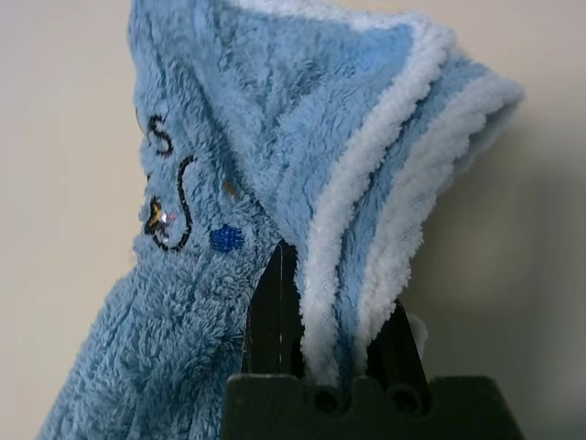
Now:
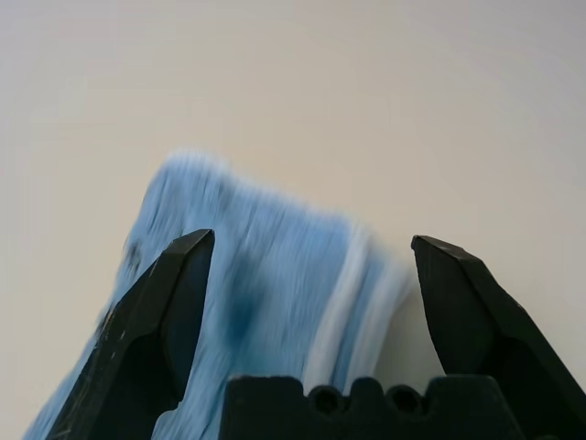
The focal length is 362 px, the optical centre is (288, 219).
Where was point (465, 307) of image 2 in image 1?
on the gripper
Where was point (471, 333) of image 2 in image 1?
on the gripper
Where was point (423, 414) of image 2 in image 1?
on the gripper
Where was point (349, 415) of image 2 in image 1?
on the gripper
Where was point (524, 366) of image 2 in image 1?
on the gripper
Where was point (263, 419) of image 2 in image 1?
on the gripper
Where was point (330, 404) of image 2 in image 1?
on the gripper
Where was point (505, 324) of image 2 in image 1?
on the gripper
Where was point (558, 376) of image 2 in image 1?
on the gripper
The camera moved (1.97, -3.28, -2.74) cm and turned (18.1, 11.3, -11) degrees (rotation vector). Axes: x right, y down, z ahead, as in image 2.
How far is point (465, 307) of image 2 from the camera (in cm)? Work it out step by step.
Same point in image 1: it moves with the camera, so can't triangulate
Depth ~ 9.1 cm
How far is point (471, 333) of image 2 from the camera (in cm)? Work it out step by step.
Same point in image 1: it moves with the camera, so can't triangulate
Depth ~ 8.8 cm
